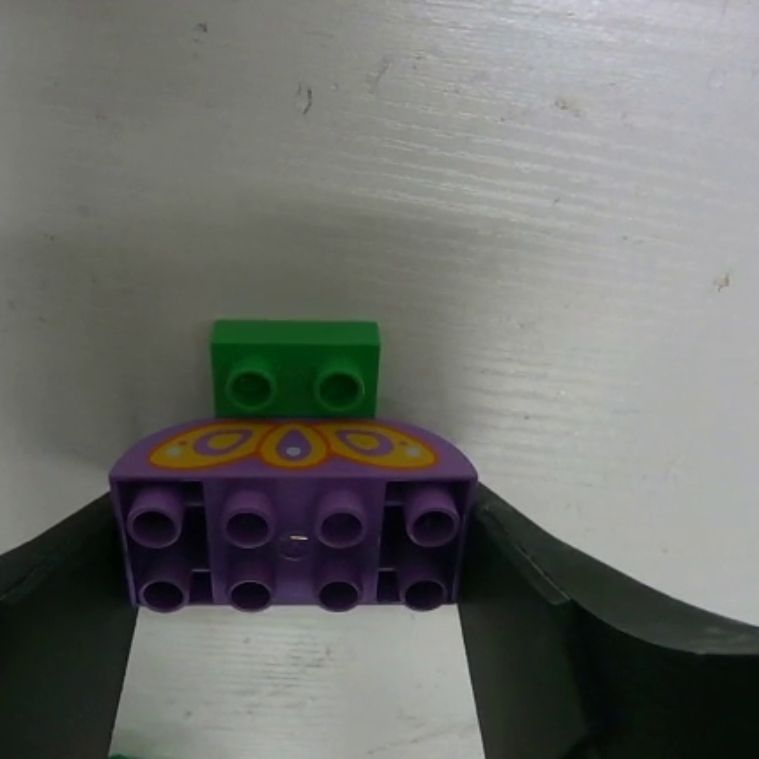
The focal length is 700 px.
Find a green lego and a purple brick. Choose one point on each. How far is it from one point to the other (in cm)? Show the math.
Green lego: at (278, 368), depth ≈ 13.0 cm
Purple brick: at (338, 515), depth ≈ 12.3 cm
Difference in the image plane ≈ 2.8 cm
Depth difference = 13.0 - 12.3 = 0.7 cm
Total distance = sqrt(difference in the image plane^2 + depth difference^2) = sqrt(2.8^2 + 0.7^2) = 2.9 cm
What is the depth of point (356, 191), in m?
0.122
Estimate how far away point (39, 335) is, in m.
0.135
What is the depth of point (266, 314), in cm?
13.4
